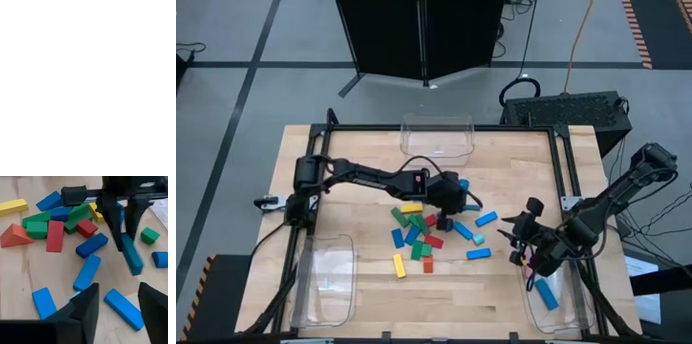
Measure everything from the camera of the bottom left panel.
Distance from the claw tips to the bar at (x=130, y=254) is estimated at 4.7 inches.
